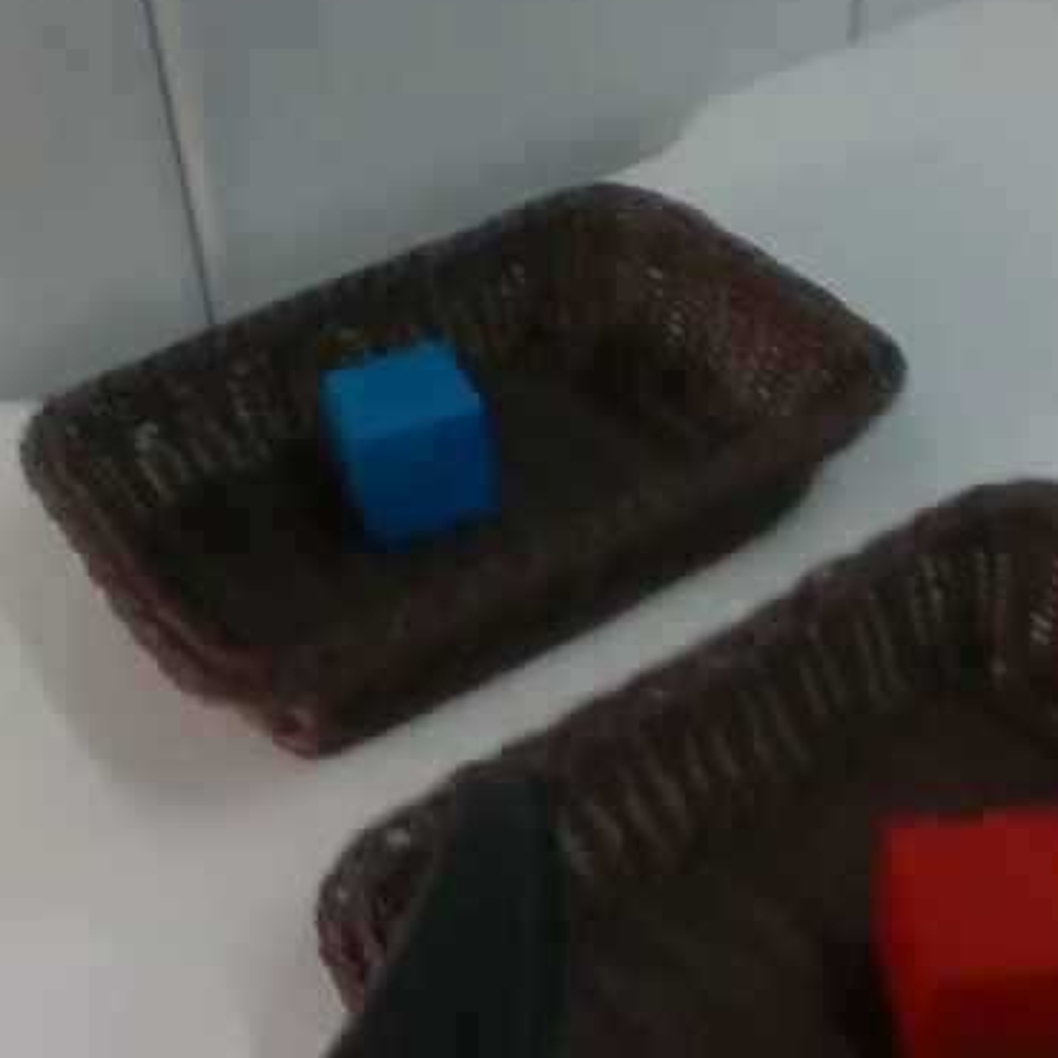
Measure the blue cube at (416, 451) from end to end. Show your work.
Real size ≈ 6.6 cm
Edges: (388, 357), (439, 527)
Size in pixels = sqrt((439 - 388)^2 + (527 - 357)^2) = 177 px
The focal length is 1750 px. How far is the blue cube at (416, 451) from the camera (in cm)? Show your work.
Distance from the camera = focal length * real size / size in pixels = 1750 * 6.6 / 177 = 65.3 cm
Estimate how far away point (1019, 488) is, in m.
0.578
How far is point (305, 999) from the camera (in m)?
0.527
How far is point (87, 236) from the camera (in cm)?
77.7
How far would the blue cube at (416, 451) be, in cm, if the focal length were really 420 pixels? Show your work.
Distance from the camera = focal length * real size / size in pixels = 420 * 6.6 / 177 = 15.7 cm
